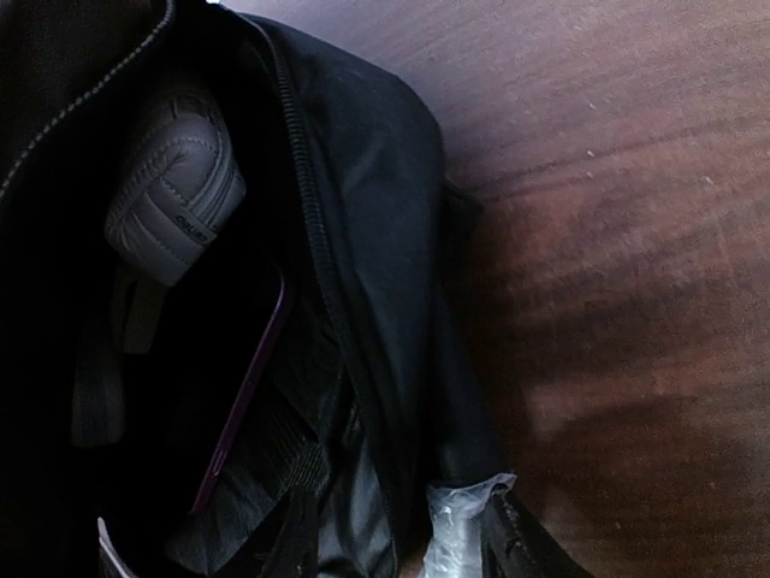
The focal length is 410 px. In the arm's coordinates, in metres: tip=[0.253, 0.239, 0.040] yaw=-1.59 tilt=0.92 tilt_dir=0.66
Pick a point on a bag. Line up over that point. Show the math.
Bag: pixel (369, 410)
Where the gripper would land: (398, 505)
Gap right in the image ≈ 0.004 m
Gap up in the image ≈ 0.025 m
Image right, in the arm's axes = (cos(yaw), sin(yaw)) = (cos(-1.59), sin(-1.59)) = (-0.019, -1.000)
Image up, in the arm's axes = (-sin(yaw), cos(yaw)) = (1.000, -0.019)
Move = gap right × image right + gap up × image up = 0.004 × (-0.019, -1.000) + 0.025 × (1.000, -0.019) = (0.025, -0.004) m
Target = tip + move = (0.253, 0.239) + (0.025, -0.004) = (0.278, 0.235) m
Distance to move = √(0.025² + (-0.004)²) = 0.025 m
Lined up already (within 0.02 m)? 0.025 ≥ 0.02, so no
